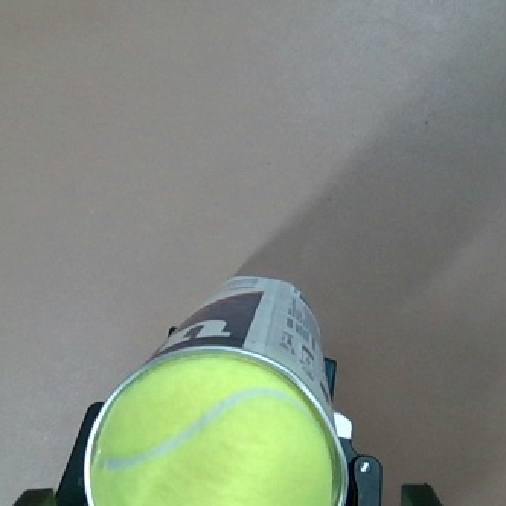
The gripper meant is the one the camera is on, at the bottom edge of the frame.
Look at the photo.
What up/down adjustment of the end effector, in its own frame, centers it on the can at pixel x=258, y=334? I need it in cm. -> Shift 4.0cm up.
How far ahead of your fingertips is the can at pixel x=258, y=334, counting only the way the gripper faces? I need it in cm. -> 3.0cm forward.
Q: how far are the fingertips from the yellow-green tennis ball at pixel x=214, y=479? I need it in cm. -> The yellow-green tennis ball at pixel x=214, y=479 is 0.9cm away.
